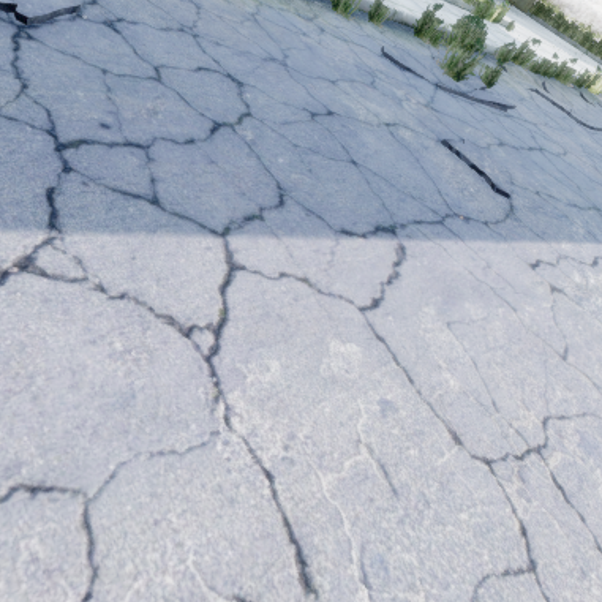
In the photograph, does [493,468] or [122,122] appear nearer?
[493,468]

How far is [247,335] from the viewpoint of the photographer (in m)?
1.76

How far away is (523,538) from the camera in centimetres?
179

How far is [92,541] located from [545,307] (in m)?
2.73

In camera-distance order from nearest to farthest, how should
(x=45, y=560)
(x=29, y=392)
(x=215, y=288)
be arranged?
1. (x=45, y=560)
2. (x=29, y=392)
3. (x=215, y=288)

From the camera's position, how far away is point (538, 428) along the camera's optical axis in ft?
7.31

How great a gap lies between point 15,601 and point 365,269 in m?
1.82

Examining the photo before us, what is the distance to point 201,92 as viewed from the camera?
284 centimetres

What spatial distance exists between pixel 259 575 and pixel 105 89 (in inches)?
87.4

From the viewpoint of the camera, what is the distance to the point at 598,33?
38.0 metres

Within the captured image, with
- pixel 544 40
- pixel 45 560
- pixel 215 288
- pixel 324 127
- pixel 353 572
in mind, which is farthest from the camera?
pixel 544 40

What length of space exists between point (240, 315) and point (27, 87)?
1.43 m

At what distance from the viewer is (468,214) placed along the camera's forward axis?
3474mm

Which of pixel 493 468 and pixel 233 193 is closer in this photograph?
pixel 493 468

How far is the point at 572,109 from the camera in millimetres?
8844

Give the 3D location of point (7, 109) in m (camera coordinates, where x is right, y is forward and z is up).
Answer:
(-1.21, 1.92, 0.78)

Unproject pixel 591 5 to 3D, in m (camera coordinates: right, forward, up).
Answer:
(22.76, 40.64, 23.49)

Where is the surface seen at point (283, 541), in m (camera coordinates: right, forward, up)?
(-0.05, 1.36, -0.62)

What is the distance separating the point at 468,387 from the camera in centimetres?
218

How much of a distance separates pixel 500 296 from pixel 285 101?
5.98 ft

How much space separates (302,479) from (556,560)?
94 centimetres

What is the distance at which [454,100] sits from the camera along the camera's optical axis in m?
5.49

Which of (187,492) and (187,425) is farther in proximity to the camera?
(187,425)
